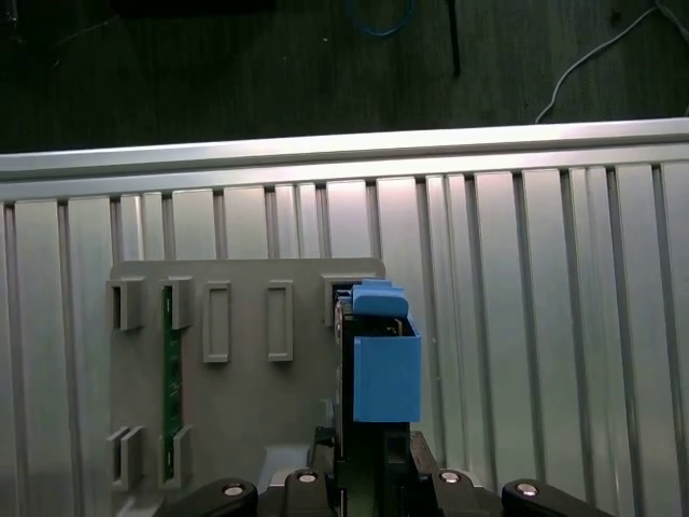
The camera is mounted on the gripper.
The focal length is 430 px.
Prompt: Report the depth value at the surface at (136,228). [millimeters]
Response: 324 mm.

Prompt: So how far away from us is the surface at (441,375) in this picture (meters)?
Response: 0.336 m.

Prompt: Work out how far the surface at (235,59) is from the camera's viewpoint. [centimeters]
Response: 118.9 cm.

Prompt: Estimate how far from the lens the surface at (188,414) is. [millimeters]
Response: 317 mm.

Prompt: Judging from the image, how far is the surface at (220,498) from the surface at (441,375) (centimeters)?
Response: 26.3 cm.

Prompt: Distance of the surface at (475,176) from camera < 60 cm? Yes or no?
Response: Yes.

